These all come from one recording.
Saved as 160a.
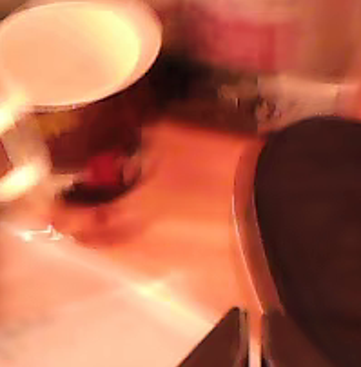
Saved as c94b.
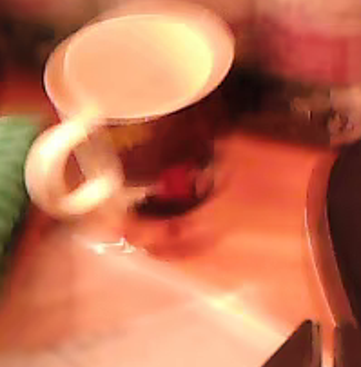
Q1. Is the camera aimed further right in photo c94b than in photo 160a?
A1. No

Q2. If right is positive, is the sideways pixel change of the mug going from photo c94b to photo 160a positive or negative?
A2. Negative

